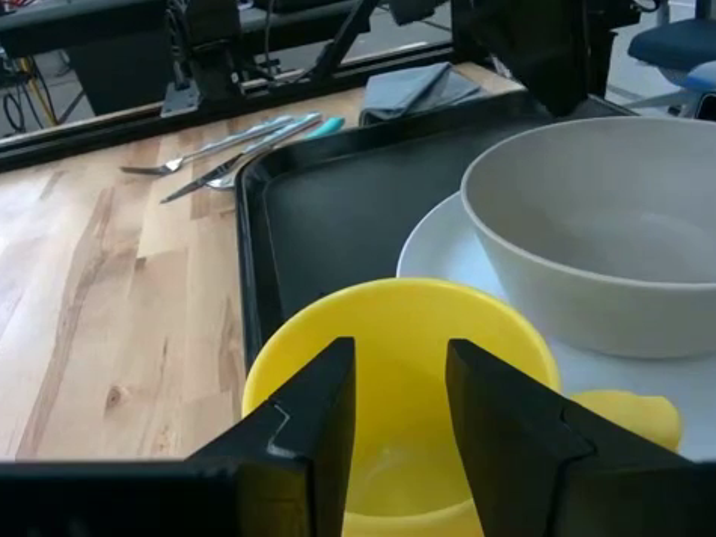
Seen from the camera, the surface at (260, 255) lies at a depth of 13.8 inches.
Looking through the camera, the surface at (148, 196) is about 19.5 inches away.
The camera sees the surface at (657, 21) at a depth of 96.1 inches.
